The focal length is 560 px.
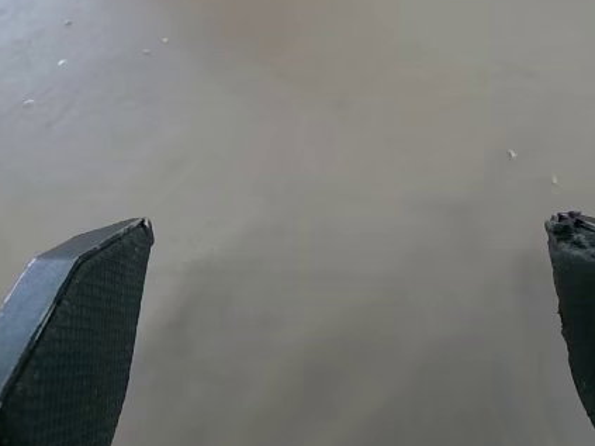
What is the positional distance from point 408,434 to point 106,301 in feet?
0.173

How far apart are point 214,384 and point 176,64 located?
11.0 centimetres

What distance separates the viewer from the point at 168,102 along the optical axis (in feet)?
0.532

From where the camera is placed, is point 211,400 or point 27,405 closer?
point 27,405

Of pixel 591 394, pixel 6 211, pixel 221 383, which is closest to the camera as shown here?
pixel 591 394

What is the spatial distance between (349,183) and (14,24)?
0.497ft

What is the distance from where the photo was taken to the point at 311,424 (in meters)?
0.097

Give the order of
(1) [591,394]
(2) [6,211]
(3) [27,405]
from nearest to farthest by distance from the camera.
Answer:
1. (3) [27,405]
2. (1) [591,394]
3. (2) [6,211]

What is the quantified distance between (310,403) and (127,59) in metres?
0.130

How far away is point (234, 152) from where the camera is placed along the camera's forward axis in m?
0.145

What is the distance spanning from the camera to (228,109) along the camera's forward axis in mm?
157

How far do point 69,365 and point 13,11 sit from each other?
7.52 inches

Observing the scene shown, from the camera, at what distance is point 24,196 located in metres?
0.144

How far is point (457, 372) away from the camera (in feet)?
0.314

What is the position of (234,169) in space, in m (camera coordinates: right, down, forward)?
(-0.016, -0.014, 0.142)

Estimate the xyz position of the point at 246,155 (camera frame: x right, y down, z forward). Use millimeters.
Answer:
(-13, -18, 145)

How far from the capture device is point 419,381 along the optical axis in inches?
3.84

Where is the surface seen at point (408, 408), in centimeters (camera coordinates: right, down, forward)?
(1.9, 3.1, 9.5)

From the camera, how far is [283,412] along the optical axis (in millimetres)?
99

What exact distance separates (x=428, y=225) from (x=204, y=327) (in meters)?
0.052

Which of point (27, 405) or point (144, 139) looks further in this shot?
point (144, 139)

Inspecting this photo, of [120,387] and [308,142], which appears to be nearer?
[120,387]

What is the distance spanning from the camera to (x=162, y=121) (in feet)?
0.515
